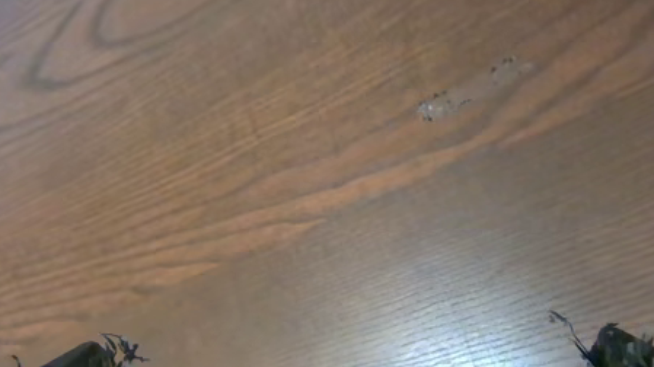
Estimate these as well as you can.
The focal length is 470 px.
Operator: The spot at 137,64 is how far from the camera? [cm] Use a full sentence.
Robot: From where the picture was taken, the spot at 137,64 is about 43.9cm away.
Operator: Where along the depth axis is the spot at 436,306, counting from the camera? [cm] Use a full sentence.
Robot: Looking through the camera, the spot at 436,306 is about 33.9cm away.
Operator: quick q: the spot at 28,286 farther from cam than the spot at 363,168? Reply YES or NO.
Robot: YES.
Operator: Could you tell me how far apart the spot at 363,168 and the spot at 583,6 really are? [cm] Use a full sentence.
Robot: As the crow flies, the spot at 363,168 to the spot at 583,6 is 18.0cm.
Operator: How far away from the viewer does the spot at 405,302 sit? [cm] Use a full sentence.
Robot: Seen from the camera, the spot at 405,302 lies at a depth of 34.7cm.
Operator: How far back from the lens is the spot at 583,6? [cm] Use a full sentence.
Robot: From the lens, the spot at 583,6 is about 30.6cm away.
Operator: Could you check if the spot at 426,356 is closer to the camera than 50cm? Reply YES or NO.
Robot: YES.
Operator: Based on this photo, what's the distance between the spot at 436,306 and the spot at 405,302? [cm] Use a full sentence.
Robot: The spot at 436,306 and the spot at 405,302 sit about 2.3cm from each other.
